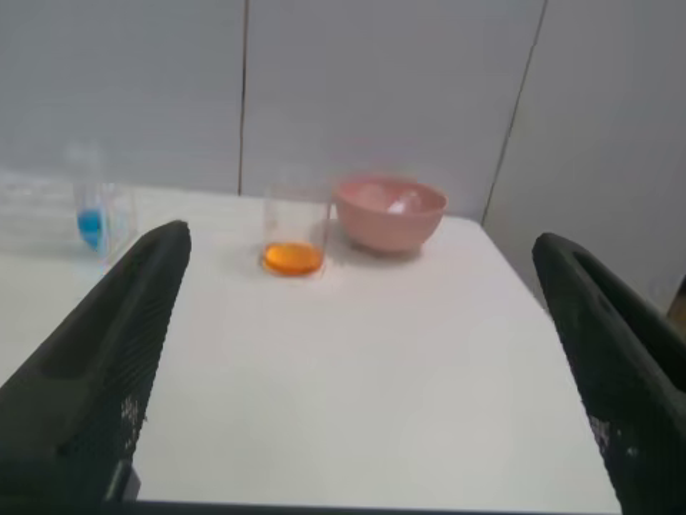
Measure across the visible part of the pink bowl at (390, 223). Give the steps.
Physical span ≈ 12.6 cm
Opposite edges: (337, 215), (442, 215)
Span in the image = 442 - 337 = 105 px
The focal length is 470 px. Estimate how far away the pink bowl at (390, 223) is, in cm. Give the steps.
Depth = focal length × physical span / span in the image = 470 × 12.6 / 105 = 56.4 cm
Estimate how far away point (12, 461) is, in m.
0.062
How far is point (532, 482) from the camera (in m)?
0.314
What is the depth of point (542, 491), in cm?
30.9
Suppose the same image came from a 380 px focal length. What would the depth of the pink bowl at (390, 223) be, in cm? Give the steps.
Depth = focal length × physical span / span in the image = 380 × 12.6 / 105 = 45.6 cm
